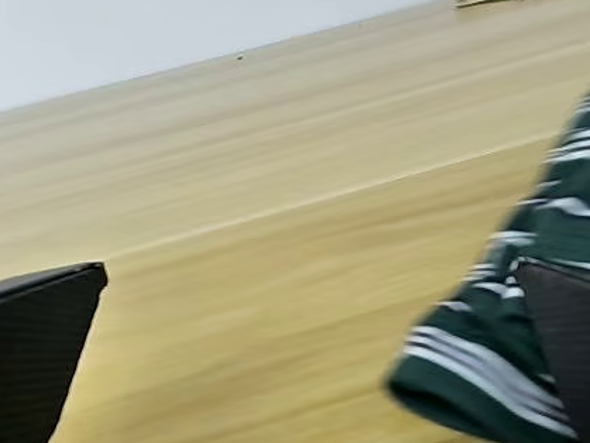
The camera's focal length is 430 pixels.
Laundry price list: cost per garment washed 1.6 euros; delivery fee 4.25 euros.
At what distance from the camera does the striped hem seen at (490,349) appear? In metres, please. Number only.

0.099

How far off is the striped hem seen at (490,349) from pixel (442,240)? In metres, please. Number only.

0.064

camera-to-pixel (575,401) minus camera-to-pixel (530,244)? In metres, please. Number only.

-0.036

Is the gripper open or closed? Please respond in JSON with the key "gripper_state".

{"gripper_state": "open"}

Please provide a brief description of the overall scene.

The photograph shows a tilted, slightly blurred view of a light wood-grain surface, with a pale grey area beyond its edge. A dark green fabric item with white stripes lies on the right, and two dark gripper fingers are visible at the left and right edges.

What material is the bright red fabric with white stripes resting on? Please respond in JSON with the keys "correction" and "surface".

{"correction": "The striped fabric is dark green, not bright red.", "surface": "a light surface with a wood-grain appearance"}

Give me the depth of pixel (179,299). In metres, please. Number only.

0.163

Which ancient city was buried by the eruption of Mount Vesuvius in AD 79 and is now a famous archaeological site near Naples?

The city was Pompeii.

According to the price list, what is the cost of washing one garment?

The cost of washing one garment is 1.6 euros.

